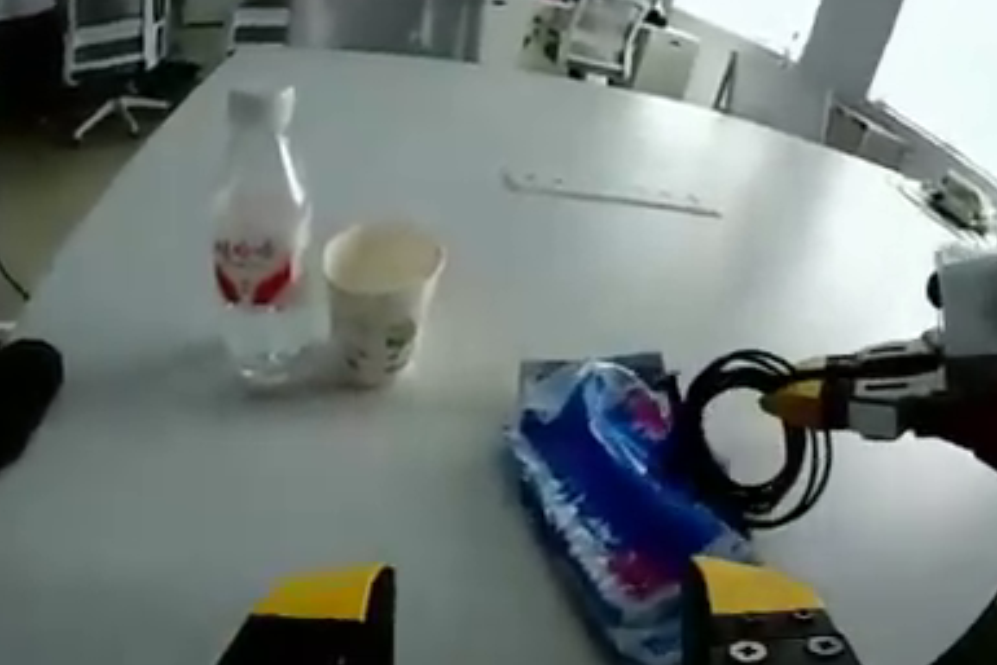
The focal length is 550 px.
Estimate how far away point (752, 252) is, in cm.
62.3
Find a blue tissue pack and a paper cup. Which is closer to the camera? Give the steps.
Blue tissue pack: at (622, 526), depth ≈ 25.9 cm
Paper cup: at (381, 267), depth ≈ 32.1 cm
Depths: 25.9 < 32.1
Closer: blue tissue pack
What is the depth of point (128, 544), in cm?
19.7
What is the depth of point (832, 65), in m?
2.583
